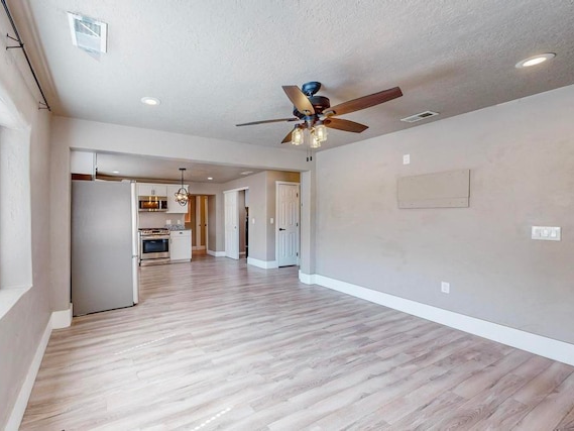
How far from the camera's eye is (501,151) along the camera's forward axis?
128 inches

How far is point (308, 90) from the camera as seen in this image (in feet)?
8.64

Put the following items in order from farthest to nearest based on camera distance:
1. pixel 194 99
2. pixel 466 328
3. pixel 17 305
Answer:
pixel 466 328 → pixel 194 99 → pixel 17 305

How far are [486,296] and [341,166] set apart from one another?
2777mm

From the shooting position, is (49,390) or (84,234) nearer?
(49,390)

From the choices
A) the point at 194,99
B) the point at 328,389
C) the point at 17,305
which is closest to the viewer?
the point at 17,305

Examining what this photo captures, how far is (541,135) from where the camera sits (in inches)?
118

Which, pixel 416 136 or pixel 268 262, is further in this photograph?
pixel 268 262

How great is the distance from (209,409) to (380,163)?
3793 millimetres

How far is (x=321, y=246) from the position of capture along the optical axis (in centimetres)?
560

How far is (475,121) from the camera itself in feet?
11.3

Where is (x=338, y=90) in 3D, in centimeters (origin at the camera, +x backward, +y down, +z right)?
(-278, -116, 47)

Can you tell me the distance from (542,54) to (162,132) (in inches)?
155

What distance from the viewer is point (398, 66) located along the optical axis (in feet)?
7.83

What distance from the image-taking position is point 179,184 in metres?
9.03

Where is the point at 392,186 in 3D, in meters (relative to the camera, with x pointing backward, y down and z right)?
(-4.35, -0.42, 1.51)

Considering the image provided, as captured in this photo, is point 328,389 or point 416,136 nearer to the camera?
point 328,389

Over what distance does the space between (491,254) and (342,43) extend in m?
2.75

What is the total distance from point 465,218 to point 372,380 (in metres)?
2.19

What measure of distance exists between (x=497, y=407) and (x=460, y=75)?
255cm

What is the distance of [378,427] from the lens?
6.25 ft

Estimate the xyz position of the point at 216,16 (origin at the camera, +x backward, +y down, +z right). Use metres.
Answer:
(-1.75, -1.18, -0.42)

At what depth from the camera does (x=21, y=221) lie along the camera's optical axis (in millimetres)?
2205
